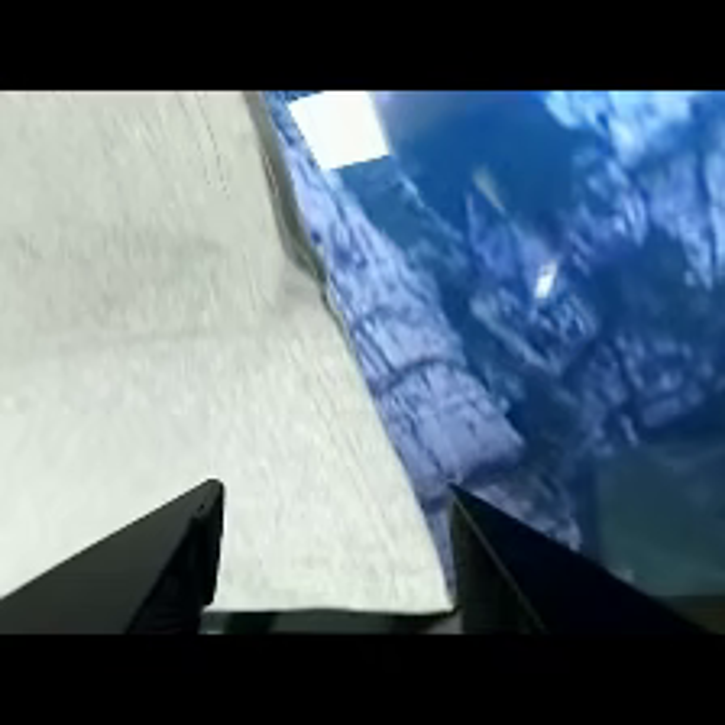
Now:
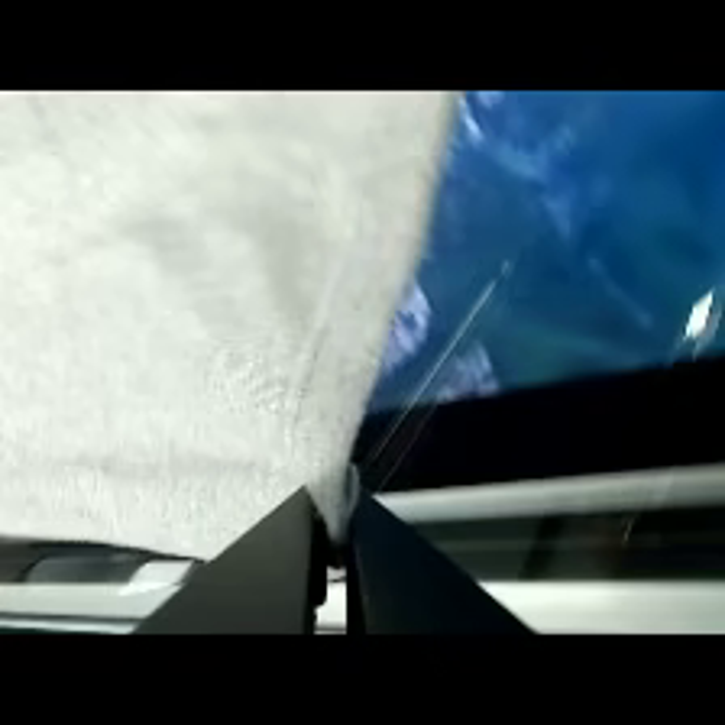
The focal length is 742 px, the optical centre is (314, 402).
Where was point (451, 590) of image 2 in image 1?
on the gripper
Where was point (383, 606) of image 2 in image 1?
on the gripper
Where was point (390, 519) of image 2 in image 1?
on the gripper
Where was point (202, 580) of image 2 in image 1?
on the gripper
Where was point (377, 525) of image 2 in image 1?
on the gripper
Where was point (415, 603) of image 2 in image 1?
on the gripper
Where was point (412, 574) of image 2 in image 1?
on the gripper
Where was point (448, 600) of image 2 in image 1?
on the gripper
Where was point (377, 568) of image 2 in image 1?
on the gripper
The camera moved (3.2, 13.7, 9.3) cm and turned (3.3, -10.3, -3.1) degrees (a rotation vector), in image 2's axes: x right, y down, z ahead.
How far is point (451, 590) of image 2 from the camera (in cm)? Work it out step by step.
In image 1: it moves with the camera, so can't triangulate
Depth ~ 13.4 cm
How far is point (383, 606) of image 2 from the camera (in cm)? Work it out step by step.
In image 1: it moves with the camera, so can't triangulate
Depth ~ 13.2 cm
